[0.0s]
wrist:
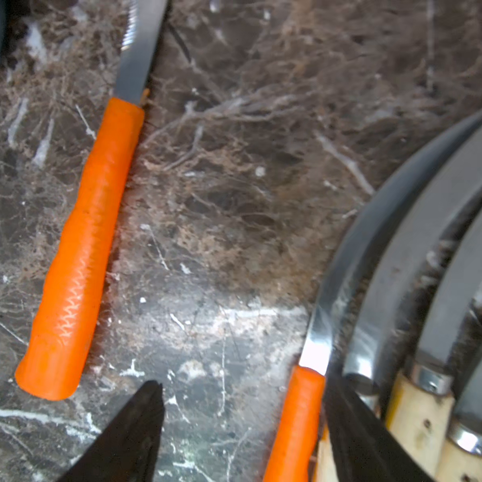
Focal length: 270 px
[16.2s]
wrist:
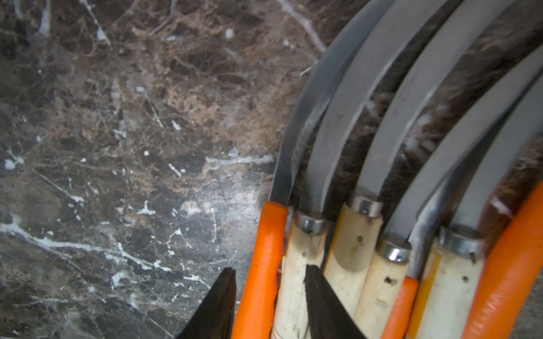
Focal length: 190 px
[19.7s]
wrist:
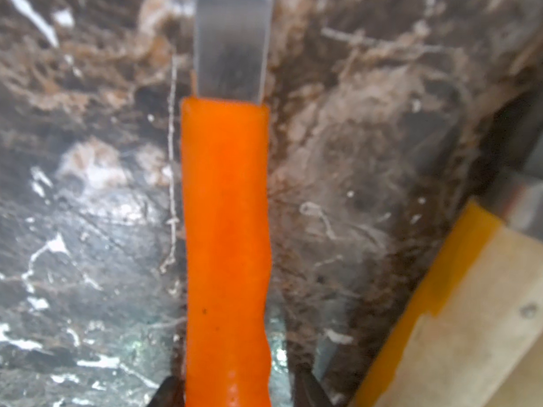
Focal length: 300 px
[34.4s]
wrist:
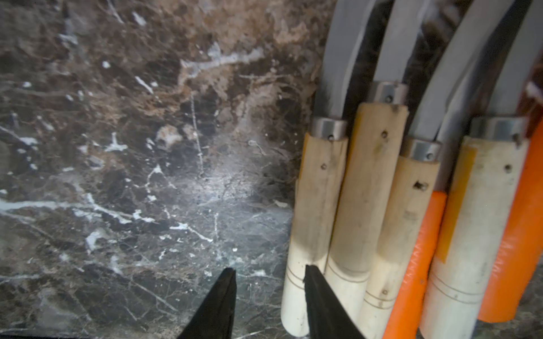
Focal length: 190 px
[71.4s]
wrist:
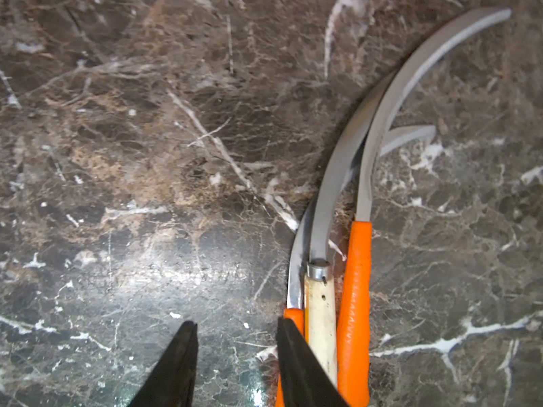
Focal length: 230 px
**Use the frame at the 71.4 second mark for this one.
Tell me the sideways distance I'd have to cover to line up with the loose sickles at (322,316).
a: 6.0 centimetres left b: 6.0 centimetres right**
b

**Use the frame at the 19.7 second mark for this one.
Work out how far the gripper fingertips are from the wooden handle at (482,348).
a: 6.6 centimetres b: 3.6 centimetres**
a

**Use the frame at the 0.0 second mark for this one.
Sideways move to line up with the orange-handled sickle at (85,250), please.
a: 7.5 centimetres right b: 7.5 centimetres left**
b

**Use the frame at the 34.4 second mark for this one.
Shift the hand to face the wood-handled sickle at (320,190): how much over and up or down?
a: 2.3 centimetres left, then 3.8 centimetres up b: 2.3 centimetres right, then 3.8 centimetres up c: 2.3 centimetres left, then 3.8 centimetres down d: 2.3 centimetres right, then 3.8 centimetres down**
b

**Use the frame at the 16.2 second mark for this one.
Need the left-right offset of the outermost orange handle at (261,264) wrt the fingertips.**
0.7 centimetres left

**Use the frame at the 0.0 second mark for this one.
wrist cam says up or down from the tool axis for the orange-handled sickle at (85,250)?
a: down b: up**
b

